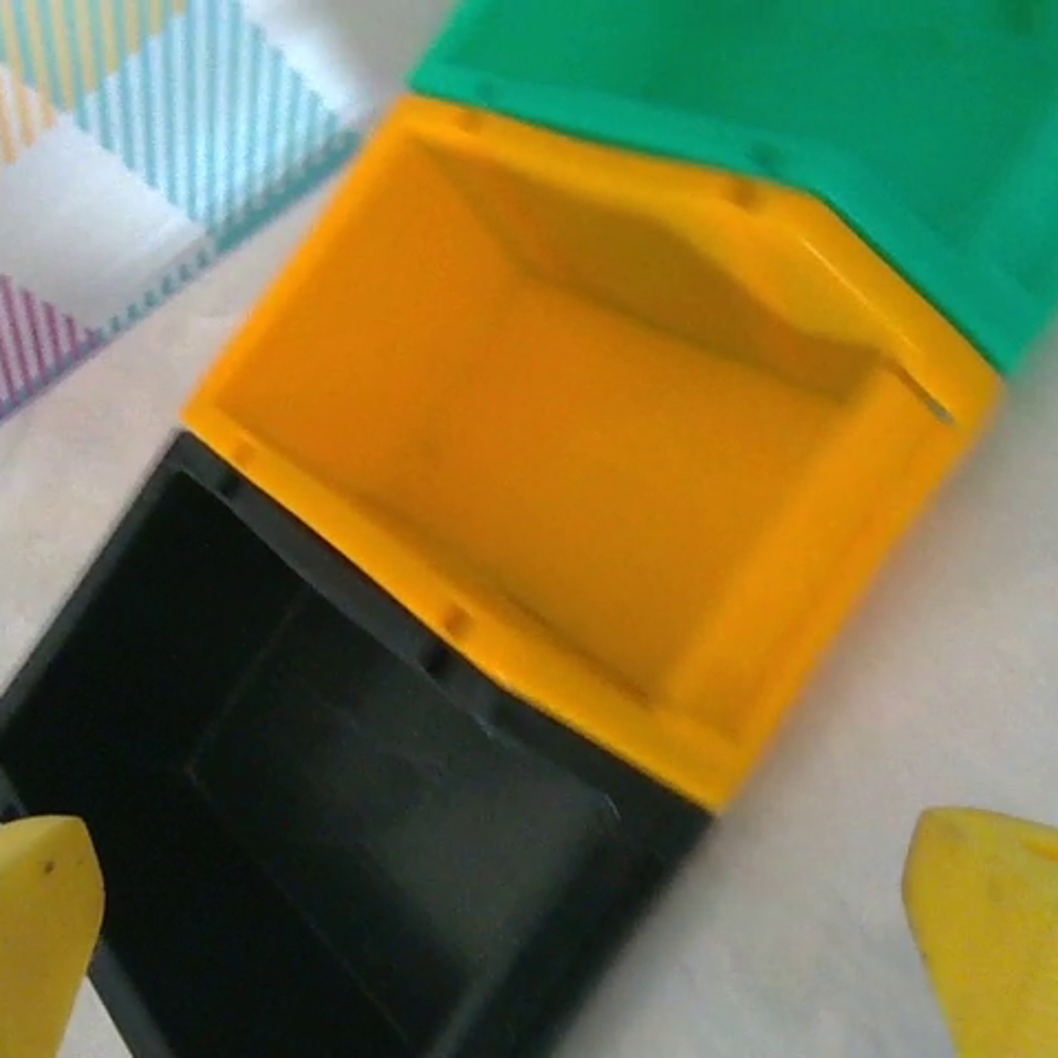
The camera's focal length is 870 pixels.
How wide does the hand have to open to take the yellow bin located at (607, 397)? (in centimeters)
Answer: 12.0 centimeters
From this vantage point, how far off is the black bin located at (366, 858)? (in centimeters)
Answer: Approximately 27.0 centimeters.
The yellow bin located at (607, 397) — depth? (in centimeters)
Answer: The depth is 28.2 centimeters.
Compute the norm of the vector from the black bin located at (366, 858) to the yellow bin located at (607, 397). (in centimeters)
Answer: It comes to 16.5 centimeters.
